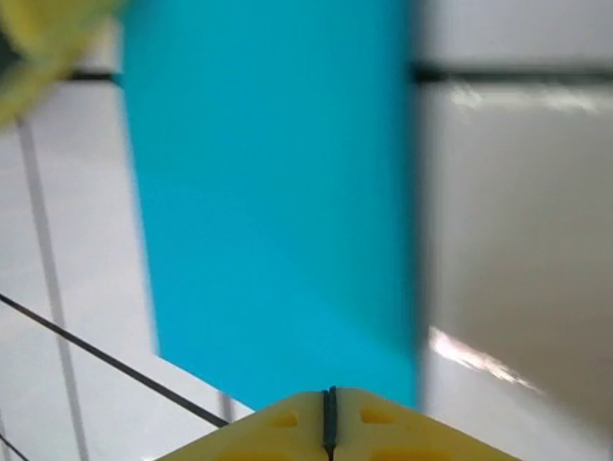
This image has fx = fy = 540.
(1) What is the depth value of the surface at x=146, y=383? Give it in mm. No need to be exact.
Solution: 187 mm
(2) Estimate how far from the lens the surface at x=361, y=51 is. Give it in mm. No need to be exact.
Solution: 99 mm
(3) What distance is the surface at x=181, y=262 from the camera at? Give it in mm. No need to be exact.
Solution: 153 mm
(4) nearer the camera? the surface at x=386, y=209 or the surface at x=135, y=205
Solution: the surface at x=386, y=209
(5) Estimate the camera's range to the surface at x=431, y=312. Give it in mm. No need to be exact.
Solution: 106 mm
